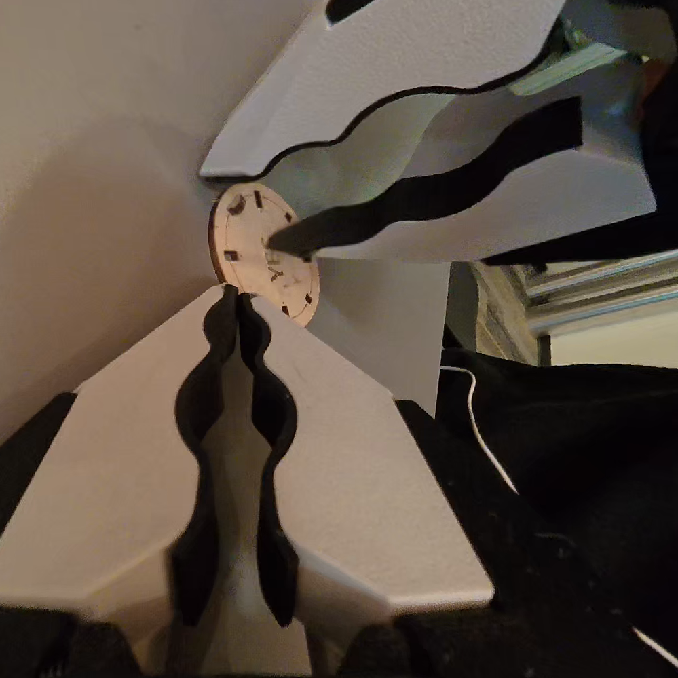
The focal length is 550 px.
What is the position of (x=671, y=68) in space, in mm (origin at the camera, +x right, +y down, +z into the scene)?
(56, -47, 107)

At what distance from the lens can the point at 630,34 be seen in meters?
0.115

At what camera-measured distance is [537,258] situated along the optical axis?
0.149 metres

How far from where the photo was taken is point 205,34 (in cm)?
18.5

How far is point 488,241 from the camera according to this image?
0.148 m

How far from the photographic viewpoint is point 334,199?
0.234 m

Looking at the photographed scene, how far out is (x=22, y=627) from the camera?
2.19 inches

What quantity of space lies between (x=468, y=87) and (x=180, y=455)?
3.54 inches

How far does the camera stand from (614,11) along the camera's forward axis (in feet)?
0.363

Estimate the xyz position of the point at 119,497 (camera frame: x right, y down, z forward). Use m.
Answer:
(-0.031, 0.022, 0.072)

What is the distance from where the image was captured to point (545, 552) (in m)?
0.075

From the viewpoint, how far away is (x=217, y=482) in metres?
0.145

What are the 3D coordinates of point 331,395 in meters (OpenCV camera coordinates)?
(-0.002, 0.010, 0.098)
